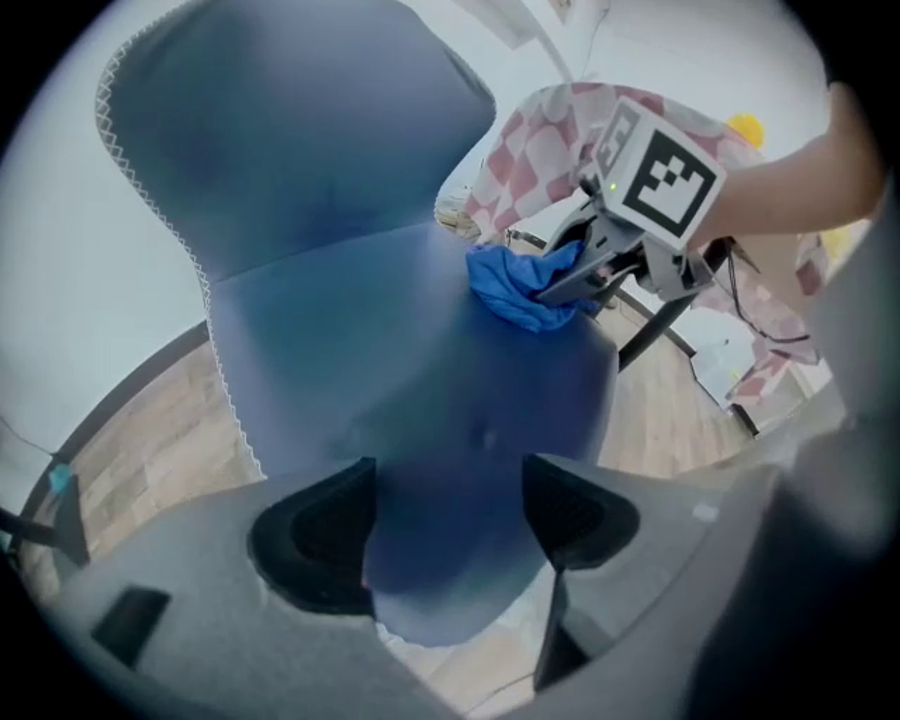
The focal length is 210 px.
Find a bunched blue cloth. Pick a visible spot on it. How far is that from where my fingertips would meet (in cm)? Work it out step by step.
Where the fingertips would meet: at (465, 454), depth ~ 11.0 cm
Bunched blue cloth: at (518, 287), depth ~ 19.3 cm
Ahead = object depth - fingertip depth = 19.3 - 11.0 = 8.3 cm
Right of the fingertips ~ 5.6 cm
Down from the fingertips ~ -12.1 cm
Distance = sqrt(ahead**2 + right**2 + down**2) = sqrt(8.3**2 + 5.6**2 + (-12.1)**2) = 15.7 cm
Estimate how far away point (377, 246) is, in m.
0.26
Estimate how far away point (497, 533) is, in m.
0.10
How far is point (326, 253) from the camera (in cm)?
22.5
